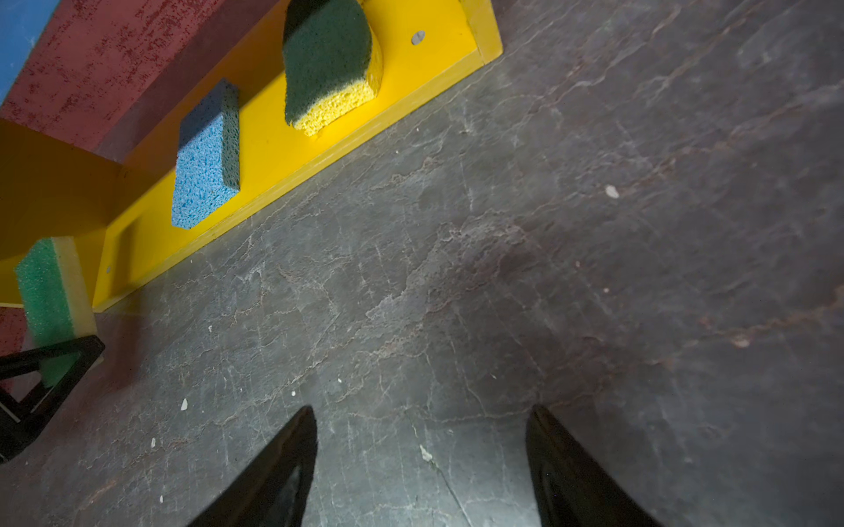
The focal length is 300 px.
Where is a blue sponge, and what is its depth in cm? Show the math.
Location: (209, 132)
Opposite edges: (204, 218), (215, 86)
Span in the image = √((215 - 204)² + (218 - 86)²) = 132 px
Real span ≈ 12.3 cm
Depth = focal length · real span / span in the image = 300 · 12.3 / 132 = 28.0 cm
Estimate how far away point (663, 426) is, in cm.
10.4
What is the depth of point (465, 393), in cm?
13.8
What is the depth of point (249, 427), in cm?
19.9
